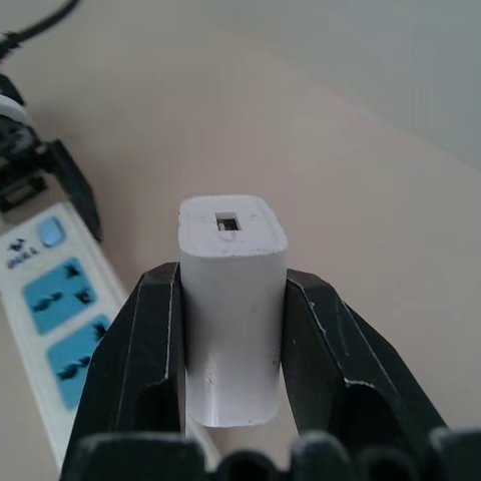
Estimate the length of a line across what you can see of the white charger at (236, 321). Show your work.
True size ≈ 5.7 cm
Opposite edges: (230, 194), (242, 426)
Size in pixels = √((242 - 230)² + (426 - 194)²) = 232 px
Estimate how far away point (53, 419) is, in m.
0.189
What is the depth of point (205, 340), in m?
0.085
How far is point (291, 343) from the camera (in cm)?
8.2
